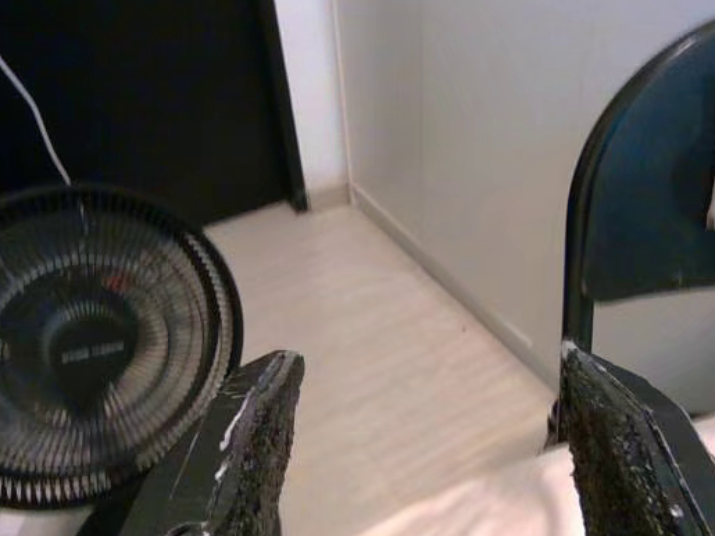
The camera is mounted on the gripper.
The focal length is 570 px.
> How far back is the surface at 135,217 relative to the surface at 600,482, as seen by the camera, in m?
About 0.503 m.
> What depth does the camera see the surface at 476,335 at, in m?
About 1.145 m.
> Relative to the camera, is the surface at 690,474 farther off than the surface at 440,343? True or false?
False.
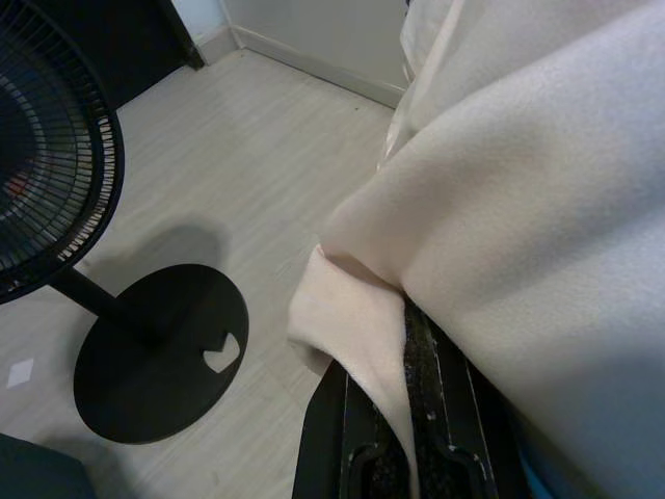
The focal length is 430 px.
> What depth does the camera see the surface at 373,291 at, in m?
About 0.082 m.
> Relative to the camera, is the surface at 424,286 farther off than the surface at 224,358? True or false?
False.
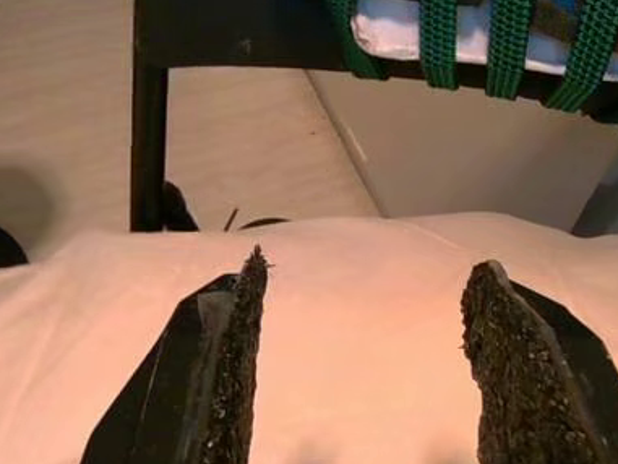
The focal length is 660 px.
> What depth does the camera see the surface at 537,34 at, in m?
About 0.275 m.
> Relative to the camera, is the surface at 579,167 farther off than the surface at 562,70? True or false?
True.
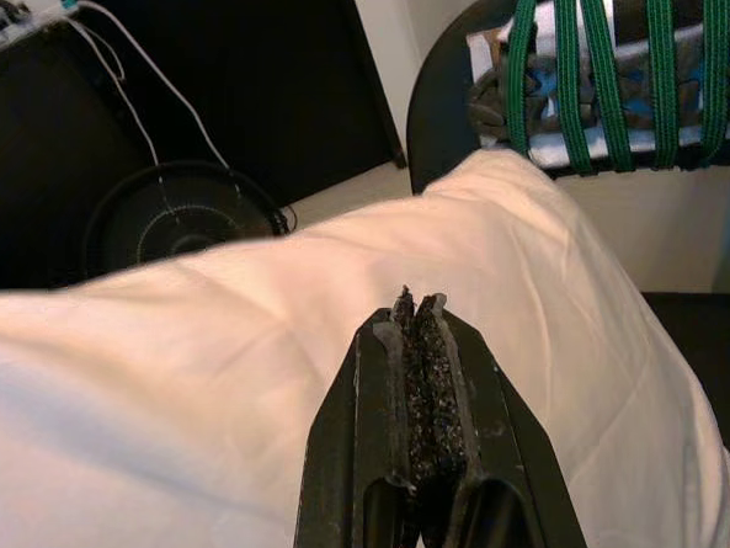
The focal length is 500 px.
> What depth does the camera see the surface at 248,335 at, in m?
About 0.163 m.
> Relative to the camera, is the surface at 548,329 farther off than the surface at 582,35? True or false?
False.
